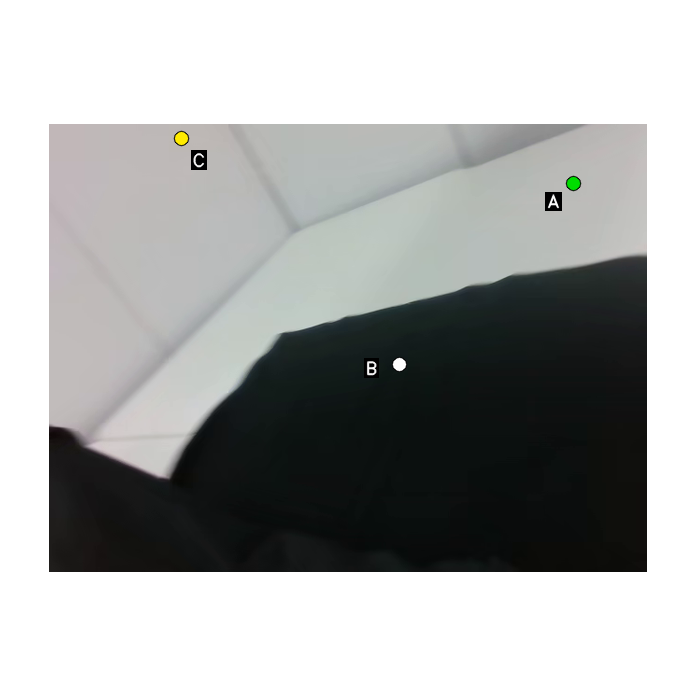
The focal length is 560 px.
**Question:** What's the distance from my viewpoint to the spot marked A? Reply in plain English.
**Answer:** The z-distance from the camera to the spot marked A is 68.1 cm.

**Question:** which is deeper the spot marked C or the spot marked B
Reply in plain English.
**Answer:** Comparing the spot marked B and the spot marked C, the more distant object is the spot marked C.

